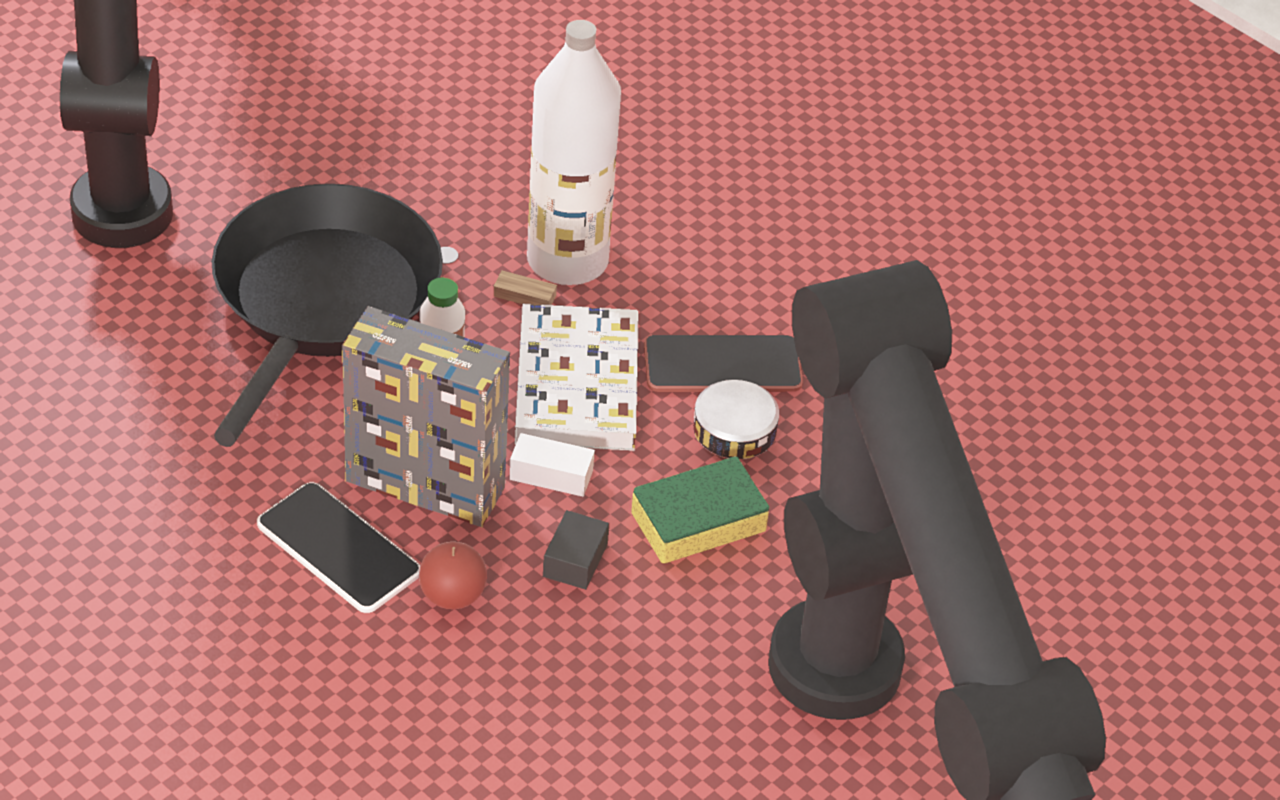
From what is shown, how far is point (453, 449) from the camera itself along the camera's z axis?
263.2cm

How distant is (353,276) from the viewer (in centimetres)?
292.2

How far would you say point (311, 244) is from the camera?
295.2cm

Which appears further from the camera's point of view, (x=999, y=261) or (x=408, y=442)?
(x=999, y=261)

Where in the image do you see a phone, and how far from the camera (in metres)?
[721,362], 2.862 metres

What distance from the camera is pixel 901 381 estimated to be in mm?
2272

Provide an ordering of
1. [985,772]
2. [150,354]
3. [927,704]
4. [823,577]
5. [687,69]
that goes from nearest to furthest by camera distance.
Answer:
[985,772], [823,577], [927,704], [150,354], [687,69]

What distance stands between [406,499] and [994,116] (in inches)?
35.18

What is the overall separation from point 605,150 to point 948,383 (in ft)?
1.415

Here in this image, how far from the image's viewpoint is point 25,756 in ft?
8.130

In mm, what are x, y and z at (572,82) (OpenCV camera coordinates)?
(-67, -317, 2760)

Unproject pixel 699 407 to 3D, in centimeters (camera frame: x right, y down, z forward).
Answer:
(6.0, 0.8, 277.9)

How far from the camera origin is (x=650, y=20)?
3255 millimetres

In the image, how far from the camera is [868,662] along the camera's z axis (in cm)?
255.4

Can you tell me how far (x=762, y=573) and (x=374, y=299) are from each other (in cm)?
53.1

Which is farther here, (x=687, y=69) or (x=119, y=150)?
(x=687, y=69)

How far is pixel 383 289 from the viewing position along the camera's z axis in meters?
2.911

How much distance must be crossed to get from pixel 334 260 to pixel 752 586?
23.91 inches
